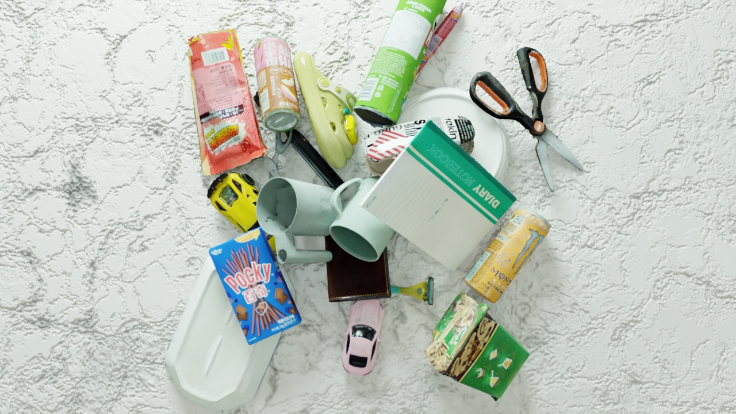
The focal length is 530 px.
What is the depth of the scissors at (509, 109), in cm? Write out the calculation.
Edge pixels: (471, 80), (553, 190)
True size across the view ≈ 20.9 cm
Apparent size = √((553 - 471)² + (190 - 80)²) = 137 px
Distance = focal length × true size / apparent size = 530 × 20.9 / 137 = 80.9 cm
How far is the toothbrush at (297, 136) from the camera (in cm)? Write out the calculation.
Edge pixels: (256, 93), (338, 187)
True size across the view ≈ 19.7 cm
Apparent size = √((338 - 256)² + (187 - 93)²) = 125 px
Distance = focal length × true size / apparent size = 530 × 19.7 / 125 = 83.5 cm
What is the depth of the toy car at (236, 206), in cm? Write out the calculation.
Edge pixels: (242, 174), (243, 233)
True size across the view ≈ 9.1 cm
Apparent size = √((243 - 242)² + (233 - 174)²) = 59 px
Distance = focal length × true size / apparent size = 530 × 9.1 / 59 = 81.7 cm
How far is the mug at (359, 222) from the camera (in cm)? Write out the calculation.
Edge pixels: (368, 177), (368, 262)
True size across the view ≈ 12.4 cm
Apparent size = 262 - 177 = 85 px
Distance = focal length × true size / apparent size = 530 × 12.4 / 85 = 77.3 cm
